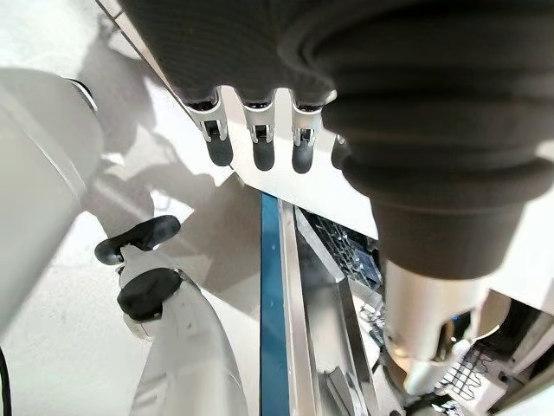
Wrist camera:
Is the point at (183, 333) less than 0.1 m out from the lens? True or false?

false

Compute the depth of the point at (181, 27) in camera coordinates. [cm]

around 6.5 cm

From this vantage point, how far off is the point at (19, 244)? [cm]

around 17.1 cm

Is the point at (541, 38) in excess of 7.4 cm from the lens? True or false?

false

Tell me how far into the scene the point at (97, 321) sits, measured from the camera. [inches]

around 29.3 in

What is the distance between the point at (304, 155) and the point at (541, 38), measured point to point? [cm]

around 13.8 cm

